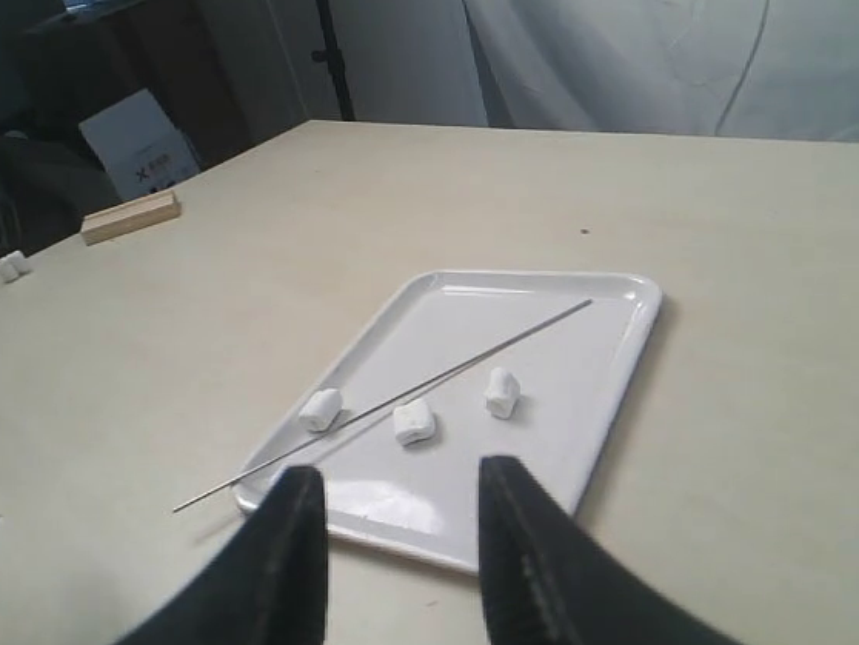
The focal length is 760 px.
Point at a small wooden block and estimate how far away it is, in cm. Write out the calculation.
Location: (160, 207)
Endpoints: (80, 233), (177, 201)
Size in pixels = √((177 − 80)² + (233 − 201)²) = 102 px
Physical size ≈ 11.4 cm
Distance from the camera = focal length × physical size ÷ size in pixels = 760 × 11.4 ÷ 102 = 84.9 cm
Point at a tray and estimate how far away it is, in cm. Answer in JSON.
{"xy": [397, 499], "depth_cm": 40.0}
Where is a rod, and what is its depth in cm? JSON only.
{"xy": [459, 368], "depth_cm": 48.6}
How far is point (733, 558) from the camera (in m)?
0.324
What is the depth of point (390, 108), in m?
1.575
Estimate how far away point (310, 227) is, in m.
0.758
